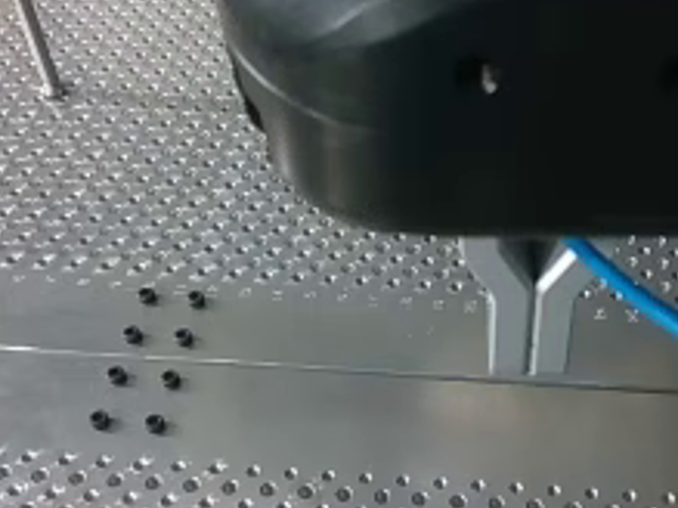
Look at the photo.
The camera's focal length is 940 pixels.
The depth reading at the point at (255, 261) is 0.611m.
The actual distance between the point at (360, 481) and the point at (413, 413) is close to 0.050m.
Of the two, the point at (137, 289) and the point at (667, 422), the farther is the point at (137, 289).
